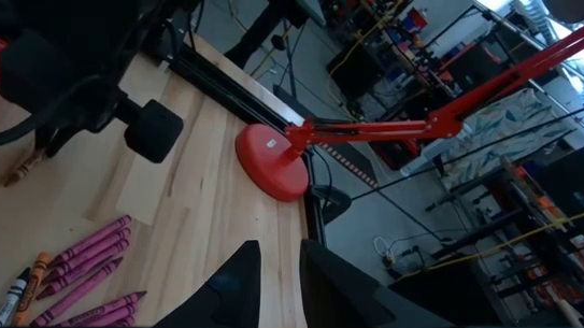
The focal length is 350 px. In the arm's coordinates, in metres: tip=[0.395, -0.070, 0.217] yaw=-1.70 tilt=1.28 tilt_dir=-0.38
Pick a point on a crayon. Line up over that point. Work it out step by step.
Crayon: pixel (26, 168)
Going straight down, the gripper lands: below the image
Gap right in the image ≈ -0.091 m
Gap up in the image ≈ 0.172 m
Image right, in the arm's axes = (cos(yaw), sin(yaw)) = (cos(-1.70), sin(-1.70)) = (-0.129, -0.992)
Image up, in the arm's axes = (-sin(yaw), cos(yaw)) = (0.992, -0.129)
Move = gap right × image right + gap up × image up = -0.091 × (-0.129, -0.992) + 0.172 × (0.992, -0.129) = (0.182, 0.068) m
Target = tip + move = (0.395, -0.070) + (0.182, 0.068) = (0.577, -0.002) m
Length of the move = √(0.182² + 0.068²) = 0.194 m
Lined up before moving (within 0.02 m)? 0.194 ≥ 0.02, so no
